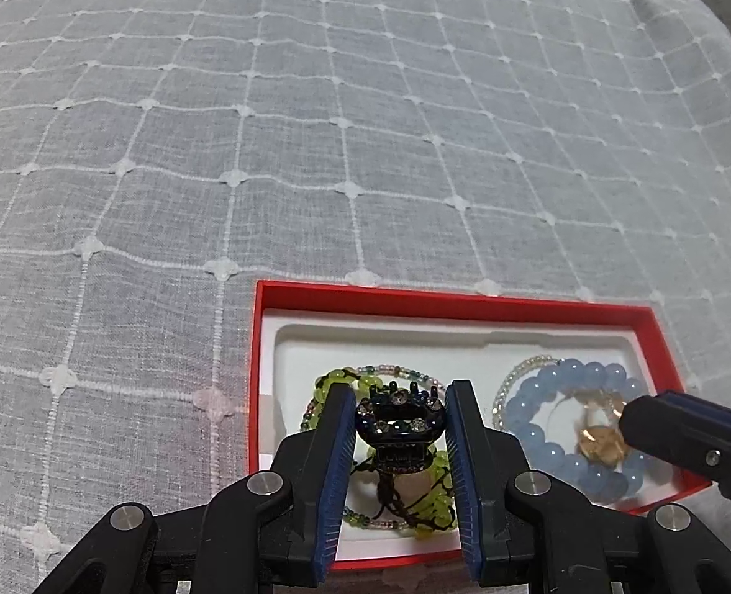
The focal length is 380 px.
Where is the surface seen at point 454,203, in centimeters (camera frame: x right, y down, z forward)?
(5.7, -6.0, 28.6)

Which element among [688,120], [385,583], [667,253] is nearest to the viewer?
[385,583]

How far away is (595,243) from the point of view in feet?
0.99

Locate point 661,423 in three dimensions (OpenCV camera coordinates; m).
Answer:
(0.097, 0.044, 0.125)

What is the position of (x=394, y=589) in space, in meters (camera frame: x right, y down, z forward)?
(0.008, 0.113, 0.149)

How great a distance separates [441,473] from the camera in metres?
0.14

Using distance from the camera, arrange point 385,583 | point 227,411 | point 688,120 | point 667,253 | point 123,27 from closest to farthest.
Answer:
1. point 385,583
2. point 227,411
3. point 667,253
4. point 123,27
5. point 688,120

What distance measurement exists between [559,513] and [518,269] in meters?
0.21

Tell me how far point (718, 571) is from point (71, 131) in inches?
14.31

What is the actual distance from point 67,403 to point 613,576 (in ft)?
0.64

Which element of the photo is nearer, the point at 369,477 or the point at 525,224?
the point at 369,477

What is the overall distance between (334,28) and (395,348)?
1.315 ft

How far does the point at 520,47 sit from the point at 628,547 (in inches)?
22.62

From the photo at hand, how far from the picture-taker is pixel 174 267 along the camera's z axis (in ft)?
0.69

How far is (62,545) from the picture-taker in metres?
0.12

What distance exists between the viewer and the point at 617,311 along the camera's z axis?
0.18 metres

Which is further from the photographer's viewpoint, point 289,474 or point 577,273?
point 577,273

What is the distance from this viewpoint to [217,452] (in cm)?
16.6

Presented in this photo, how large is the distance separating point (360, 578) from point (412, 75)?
1.337 ft

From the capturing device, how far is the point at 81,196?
0.22 m

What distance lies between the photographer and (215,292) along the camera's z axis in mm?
208

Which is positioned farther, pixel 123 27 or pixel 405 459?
pixel 123 27

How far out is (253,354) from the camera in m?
0.14
